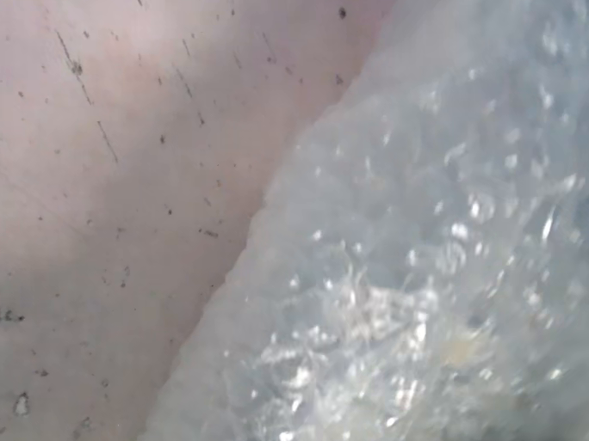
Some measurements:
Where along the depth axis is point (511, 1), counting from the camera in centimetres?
13.4 cm
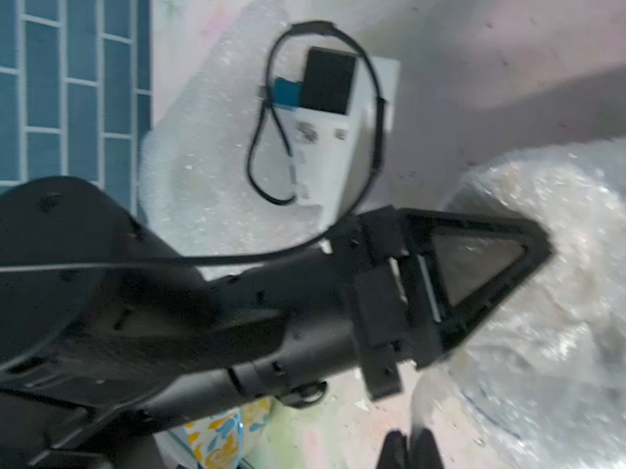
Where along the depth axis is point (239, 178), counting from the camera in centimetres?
45.8 cm
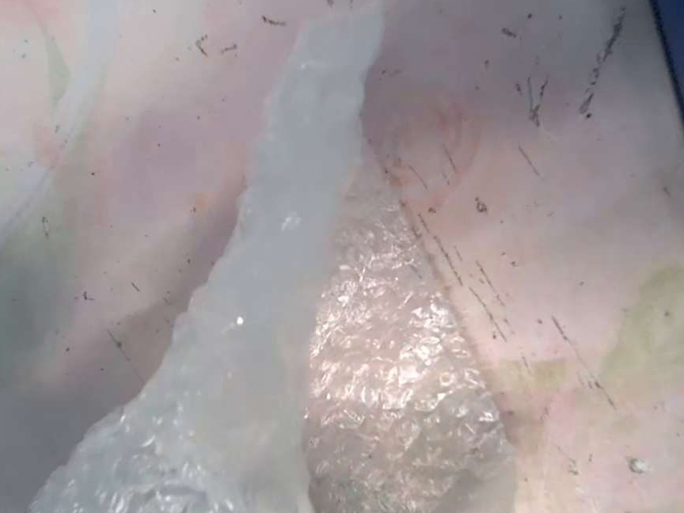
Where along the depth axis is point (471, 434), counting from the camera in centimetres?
18.2 cm
